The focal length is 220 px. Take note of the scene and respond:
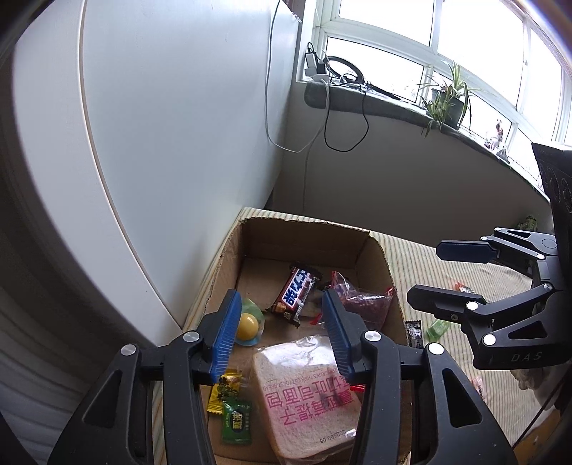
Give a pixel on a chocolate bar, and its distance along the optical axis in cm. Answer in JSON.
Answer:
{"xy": [297, 292], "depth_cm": 22.5}

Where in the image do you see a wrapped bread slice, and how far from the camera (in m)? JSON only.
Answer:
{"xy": [307, 393], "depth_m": 0.135}

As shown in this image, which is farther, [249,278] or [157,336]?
[249,278]

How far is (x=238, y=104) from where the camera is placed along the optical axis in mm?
245

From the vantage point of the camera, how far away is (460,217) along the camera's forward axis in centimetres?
64.4

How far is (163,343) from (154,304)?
0.047 meters

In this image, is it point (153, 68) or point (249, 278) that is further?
point (249, 278)

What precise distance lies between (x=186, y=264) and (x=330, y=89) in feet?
1.951

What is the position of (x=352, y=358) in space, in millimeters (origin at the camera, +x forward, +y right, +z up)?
(70, 26, -45)

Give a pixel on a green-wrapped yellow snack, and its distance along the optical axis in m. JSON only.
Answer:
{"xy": [247, 326], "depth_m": 0.198}

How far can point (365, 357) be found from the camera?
0.228 ft

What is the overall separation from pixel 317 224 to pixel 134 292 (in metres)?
0.202

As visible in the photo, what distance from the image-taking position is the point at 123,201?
10.8cm

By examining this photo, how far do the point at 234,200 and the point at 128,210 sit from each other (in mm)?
227

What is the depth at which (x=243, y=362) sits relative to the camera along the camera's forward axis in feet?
0.605

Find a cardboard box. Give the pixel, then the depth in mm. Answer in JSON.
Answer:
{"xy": [361, 238], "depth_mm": 257}

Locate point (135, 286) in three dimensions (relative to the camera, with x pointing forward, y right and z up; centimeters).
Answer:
(12.5, -10.1, -3.4)

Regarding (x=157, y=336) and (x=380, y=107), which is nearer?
(x=157, y=336)

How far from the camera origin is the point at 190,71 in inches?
5.04

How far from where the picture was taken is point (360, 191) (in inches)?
27.37

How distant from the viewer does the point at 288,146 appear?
65.5 cm
